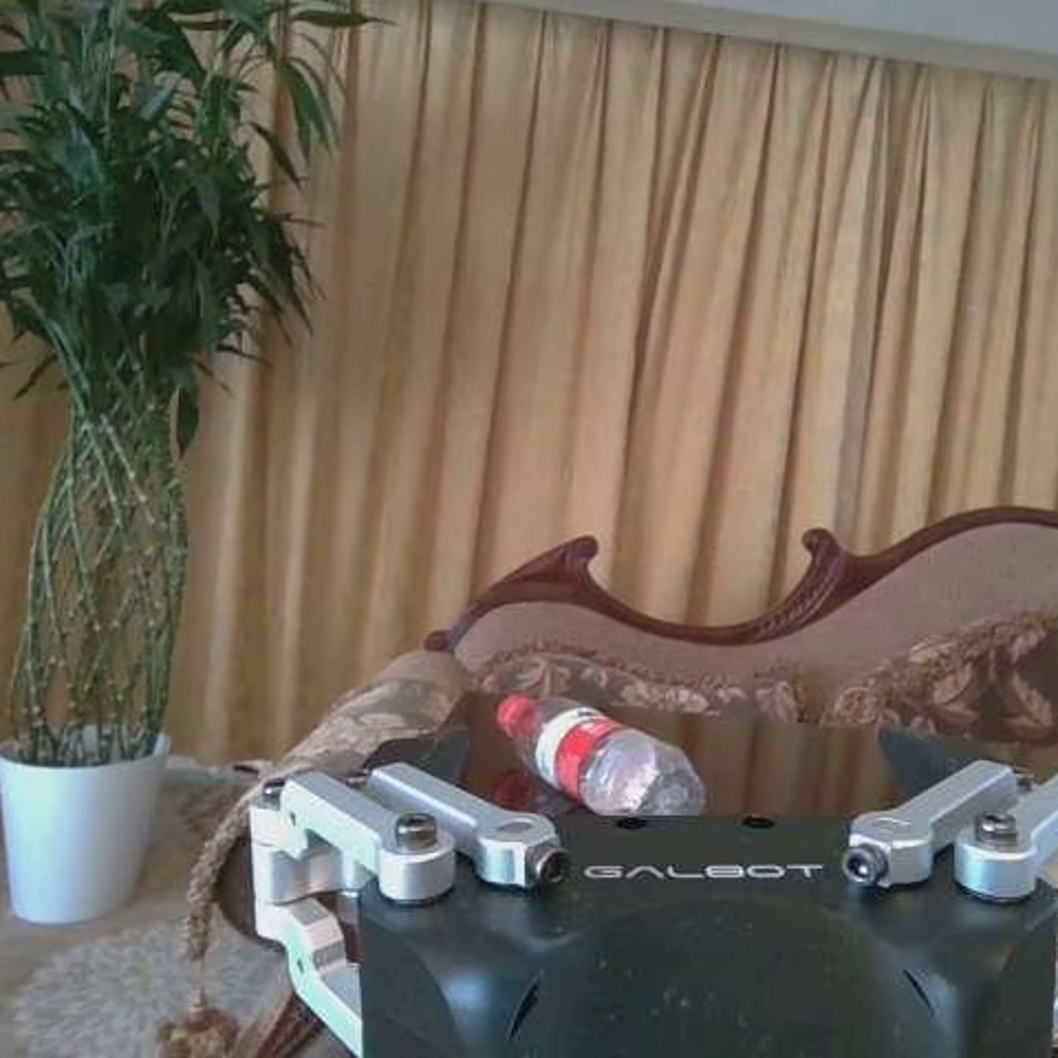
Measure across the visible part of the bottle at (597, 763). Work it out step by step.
Physical span ≈ 5.7 cm
Opposite edges: (580, 800), (616, 724)
Span in the image = √((616 − 580)² + (800 − 724)²) = 84 px
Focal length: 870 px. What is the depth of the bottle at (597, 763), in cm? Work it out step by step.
Distance = focal length × physical span / span in the image = 870 × 5.7 / 84 = 59.0 cm
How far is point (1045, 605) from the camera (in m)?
2.015
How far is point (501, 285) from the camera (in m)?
2.514
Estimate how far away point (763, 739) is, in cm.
83.0
